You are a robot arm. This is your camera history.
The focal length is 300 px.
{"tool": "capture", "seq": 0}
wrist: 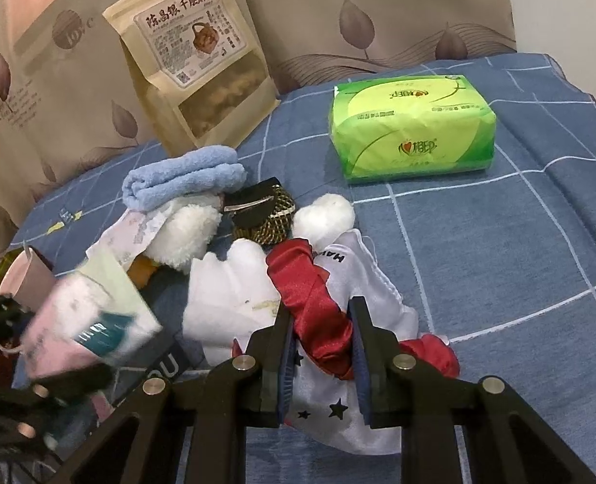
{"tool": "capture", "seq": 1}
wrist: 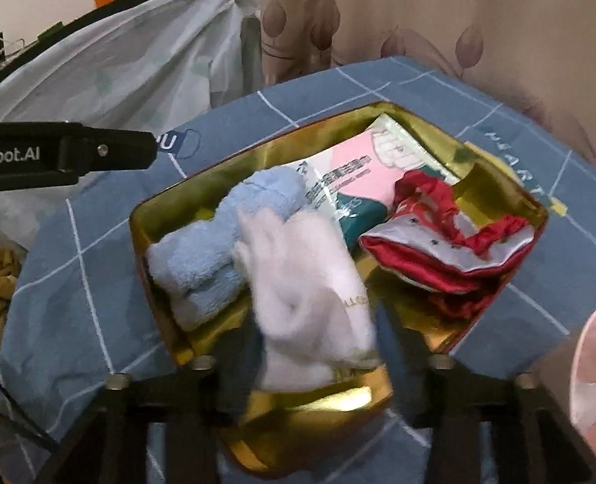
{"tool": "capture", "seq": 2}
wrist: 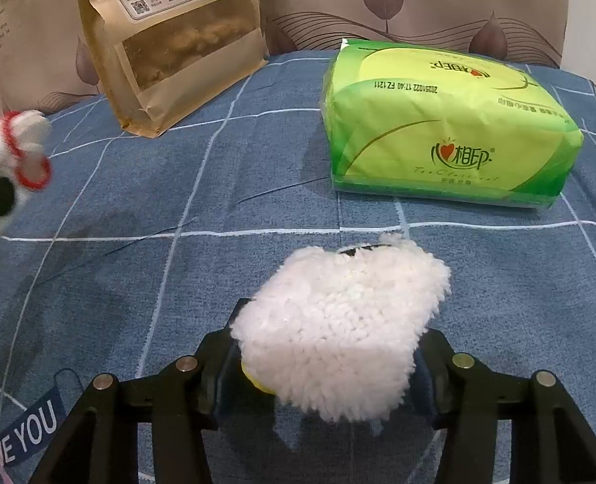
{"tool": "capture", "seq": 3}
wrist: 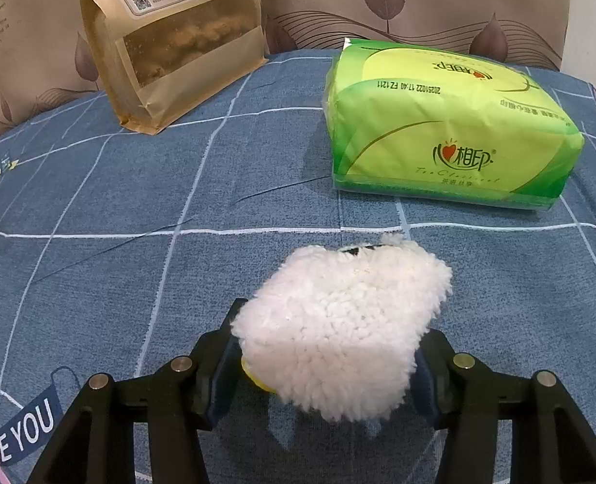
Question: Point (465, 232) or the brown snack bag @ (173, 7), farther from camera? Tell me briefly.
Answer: The brown snack bag @ (173, 7) is further.

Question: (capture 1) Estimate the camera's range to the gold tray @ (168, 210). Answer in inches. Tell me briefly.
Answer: 7.4 in, roughly.

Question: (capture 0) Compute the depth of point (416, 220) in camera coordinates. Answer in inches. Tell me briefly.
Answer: Roughly 8.4 in from the viewpoint.

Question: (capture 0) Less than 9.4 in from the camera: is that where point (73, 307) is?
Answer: Yes.

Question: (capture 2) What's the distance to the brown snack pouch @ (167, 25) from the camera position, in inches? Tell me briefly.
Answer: Looks like 7.3 in.

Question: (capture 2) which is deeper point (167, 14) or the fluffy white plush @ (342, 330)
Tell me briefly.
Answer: My answer is point (167, 14).

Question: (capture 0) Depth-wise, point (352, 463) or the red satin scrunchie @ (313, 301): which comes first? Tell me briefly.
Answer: The red satin scrunchie @ (313, 301), by the look of it.

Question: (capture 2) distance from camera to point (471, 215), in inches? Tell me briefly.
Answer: About 5.6 in from the camera.

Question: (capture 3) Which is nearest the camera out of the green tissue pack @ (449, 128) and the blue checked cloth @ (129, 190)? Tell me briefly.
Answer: The green tissue pack is closer to the camera.

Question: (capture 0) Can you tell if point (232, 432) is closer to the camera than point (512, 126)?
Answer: Yes.

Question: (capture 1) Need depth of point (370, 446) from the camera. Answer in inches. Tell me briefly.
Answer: Approximately 5.0 in.

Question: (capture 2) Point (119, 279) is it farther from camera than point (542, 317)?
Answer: Yes.

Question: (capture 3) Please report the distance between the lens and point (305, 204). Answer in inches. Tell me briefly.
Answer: It's 6.3 in away.

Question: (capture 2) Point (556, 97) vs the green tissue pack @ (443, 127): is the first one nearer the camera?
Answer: No.

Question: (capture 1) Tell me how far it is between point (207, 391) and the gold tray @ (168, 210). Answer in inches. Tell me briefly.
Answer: My estimate is 5.8 in.

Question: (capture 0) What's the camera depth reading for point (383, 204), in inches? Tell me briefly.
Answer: Roughly 9.2 in.

